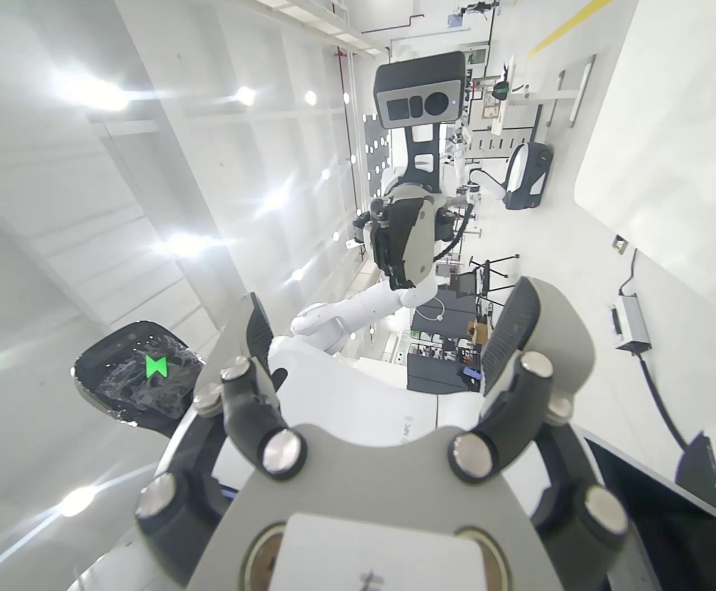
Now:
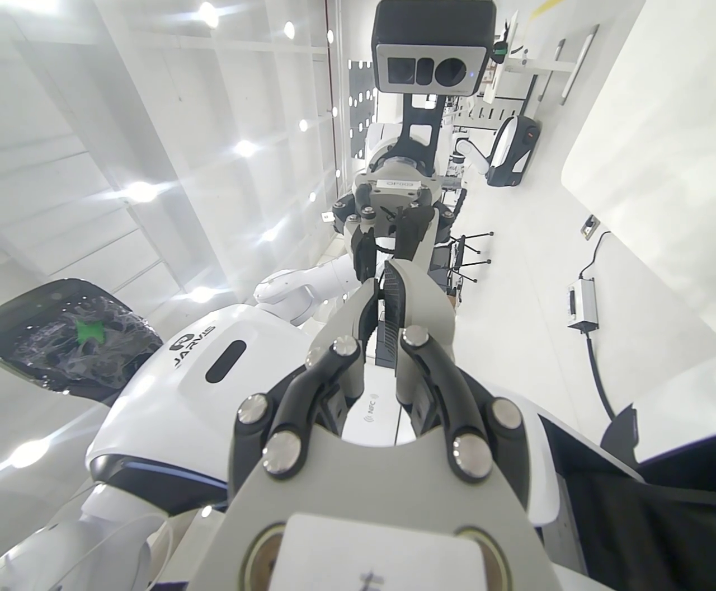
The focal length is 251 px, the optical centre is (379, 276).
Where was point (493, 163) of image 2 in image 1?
[509, 188]
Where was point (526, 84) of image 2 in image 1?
[532, 113]
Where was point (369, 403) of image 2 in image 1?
[404, 425]
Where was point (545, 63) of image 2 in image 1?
[548, 93]
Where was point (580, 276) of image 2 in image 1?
[620, 292]
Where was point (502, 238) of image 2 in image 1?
[528, 259]
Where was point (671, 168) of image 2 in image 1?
[678, 178]
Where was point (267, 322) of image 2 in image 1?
[304, 351]
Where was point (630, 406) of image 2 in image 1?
[701, 434]
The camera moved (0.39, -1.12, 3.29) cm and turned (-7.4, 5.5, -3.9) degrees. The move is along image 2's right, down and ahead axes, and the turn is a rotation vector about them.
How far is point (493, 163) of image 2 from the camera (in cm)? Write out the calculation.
In image 1: (509, 188)
Lens distortion: small
With the camera's turn undone = (509, 188) rotated by (7.4, -5.5, 3.9) degrees = (492, 163)
Disparity in x = 492 - 493 = -1 px, too small to triangulate
Depth by eye ≈ 275.1 cm
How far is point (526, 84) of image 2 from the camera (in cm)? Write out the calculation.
In image 1: (532, 113)
Lens distortion: small
With the camera's turn undone = (532, 113) rotated by (7.4, -5.5, 3.9) degrees = (525, 85)
Disparity in x = 525 - 526 = -1 px, too small to triangulate
Depth by eye ≈ 280.7 cm
